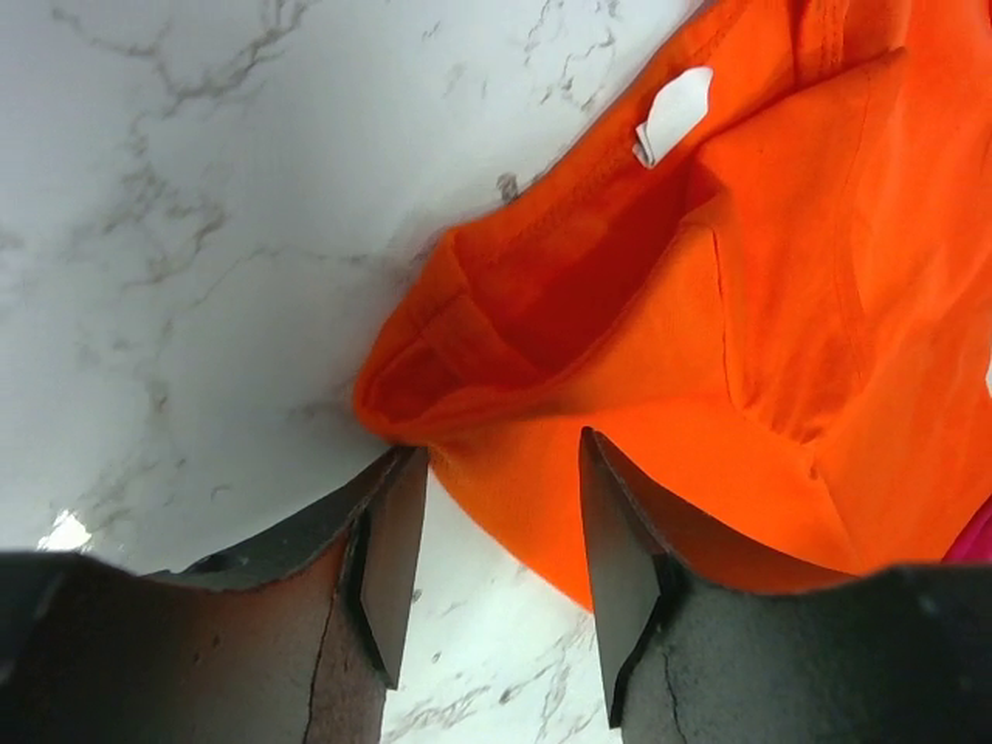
<question>Of the two sideways gaps around the bright orange short-sleeved cloth t-shirt at [760, 309], is the gap to the left border the larger one?
[a] yes
[b] no</question>
<answer>[a]</answer>
<question>Would turning the camera right swing it toward or away from the small white tag at [679, 107]?
[a] away from
[b] toward</question>
<answer>[b]</answer>
<question>If a marble started at the bright orange short-sleeved cloth t-shirt at [760, 309] and rolled straight toward the right edge of the photo, would it cross the photo's centre line?
[a] yes
[b] no</question>
<answer>[b]</answer>
